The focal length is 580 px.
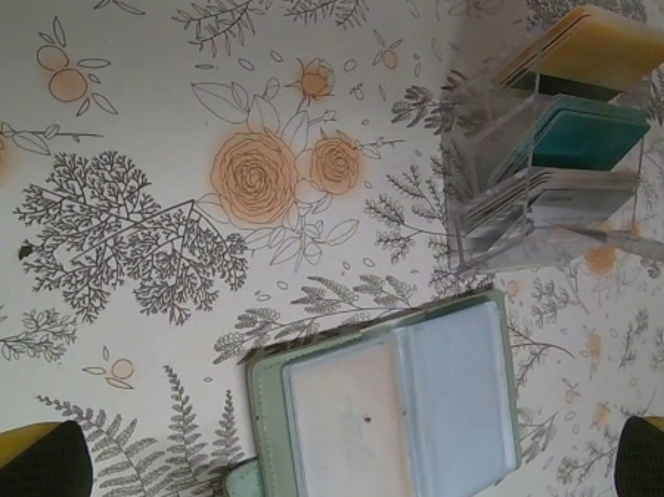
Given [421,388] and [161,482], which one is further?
[421,388]

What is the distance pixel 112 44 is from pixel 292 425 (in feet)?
0.538

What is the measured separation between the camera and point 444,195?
30.3 cm

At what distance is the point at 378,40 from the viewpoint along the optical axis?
27.9 centimetres

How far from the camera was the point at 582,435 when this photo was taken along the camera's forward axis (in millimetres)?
370

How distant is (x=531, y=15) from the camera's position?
35.0 centimetres

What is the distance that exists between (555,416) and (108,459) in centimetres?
26.6

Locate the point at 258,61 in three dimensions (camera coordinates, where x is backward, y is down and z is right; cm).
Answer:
(-24.2, -7.9, -3.1)

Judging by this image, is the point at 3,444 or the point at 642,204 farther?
the point at 642,204

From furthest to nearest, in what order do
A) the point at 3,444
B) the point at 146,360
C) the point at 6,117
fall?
the point at 146,360 → the point at 6,117 → the point at 3,444

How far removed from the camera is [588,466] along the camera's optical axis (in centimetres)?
37.3

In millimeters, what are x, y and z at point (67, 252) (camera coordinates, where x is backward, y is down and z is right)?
(-199, 1, -91)

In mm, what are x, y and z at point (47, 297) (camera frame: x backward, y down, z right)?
(-195, 16, -96)

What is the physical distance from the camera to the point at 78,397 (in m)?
0.200

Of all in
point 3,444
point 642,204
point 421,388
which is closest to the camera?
point 3,444

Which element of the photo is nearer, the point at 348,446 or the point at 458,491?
the point at 348,446

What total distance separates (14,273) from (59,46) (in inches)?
3.13

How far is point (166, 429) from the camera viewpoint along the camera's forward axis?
0.217 meters

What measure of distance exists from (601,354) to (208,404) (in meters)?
0.279

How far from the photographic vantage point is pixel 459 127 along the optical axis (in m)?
0.302

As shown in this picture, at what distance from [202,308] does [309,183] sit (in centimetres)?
7.2

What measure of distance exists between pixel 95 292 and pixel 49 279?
0.051ft

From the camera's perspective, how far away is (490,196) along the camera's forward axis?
284 mm
